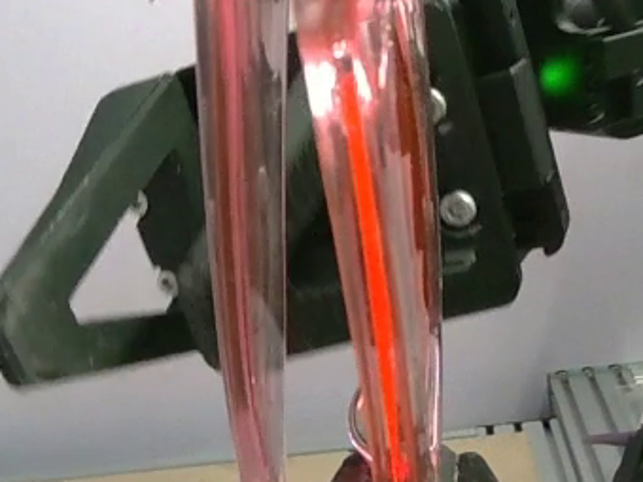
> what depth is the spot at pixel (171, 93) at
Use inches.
Its depth is about 6.5 inches.
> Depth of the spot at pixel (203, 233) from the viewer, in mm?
Roughly 165 millimetres from the viewpoint.
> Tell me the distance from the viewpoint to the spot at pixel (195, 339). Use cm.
Estimated at 15.5 centimetres.
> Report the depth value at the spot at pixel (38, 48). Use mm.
Its depth is about 722 millimetres.
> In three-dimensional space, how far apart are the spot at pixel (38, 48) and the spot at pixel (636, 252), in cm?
~62.4 centimetres
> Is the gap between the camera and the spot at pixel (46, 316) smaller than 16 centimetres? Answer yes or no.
yes
